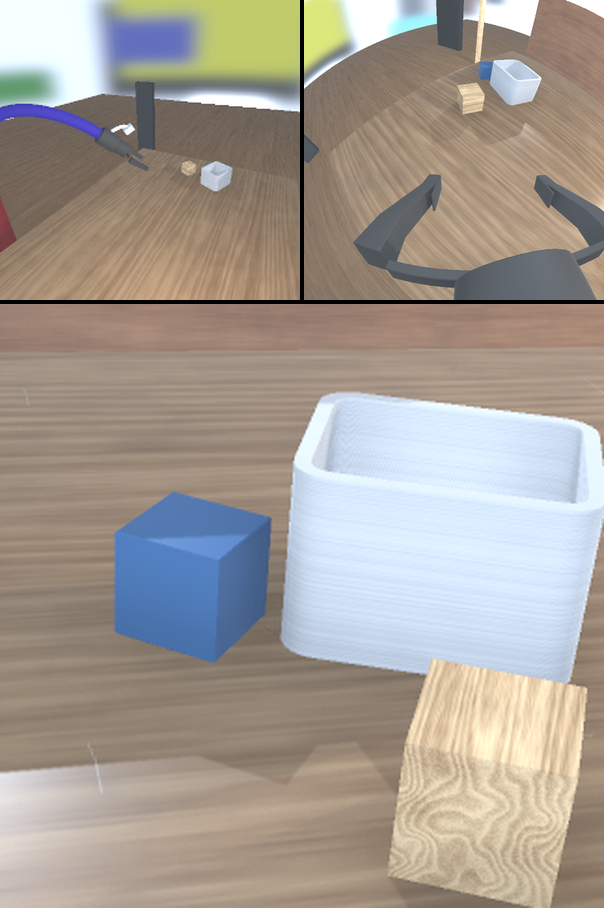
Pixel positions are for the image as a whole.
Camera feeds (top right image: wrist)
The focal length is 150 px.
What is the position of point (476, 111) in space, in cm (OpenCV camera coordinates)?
(5.0, -8.5, 31.8)

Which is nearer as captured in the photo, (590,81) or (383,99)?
(590,81)

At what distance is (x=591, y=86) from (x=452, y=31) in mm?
2311

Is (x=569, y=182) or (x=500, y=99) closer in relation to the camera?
(x=569, y=182)

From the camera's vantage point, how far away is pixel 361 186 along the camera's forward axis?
0.236 meters

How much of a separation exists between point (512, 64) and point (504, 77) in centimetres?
9.1

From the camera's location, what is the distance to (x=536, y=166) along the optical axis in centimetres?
24.4

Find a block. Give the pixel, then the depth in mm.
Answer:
(470, 98), 281 mm

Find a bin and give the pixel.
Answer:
(512, 86)

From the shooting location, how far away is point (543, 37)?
506 mm

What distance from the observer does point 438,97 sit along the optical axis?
34.9 centimetres

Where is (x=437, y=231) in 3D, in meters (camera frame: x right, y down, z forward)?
(-0.026, 0.120, 0.196)

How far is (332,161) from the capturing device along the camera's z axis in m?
0.265

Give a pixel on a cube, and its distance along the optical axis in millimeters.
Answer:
[485,70], 362 millimeters

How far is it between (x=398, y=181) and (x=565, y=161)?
1.064ft

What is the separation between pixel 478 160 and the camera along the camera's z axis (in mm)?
256

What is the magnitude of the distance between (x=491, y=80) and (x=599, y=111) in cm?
42.5

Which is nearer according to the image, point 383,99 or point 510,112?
point 510,112

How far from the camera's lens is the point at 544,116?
12.20 inches

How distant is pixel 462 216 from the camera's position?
0.679 ft
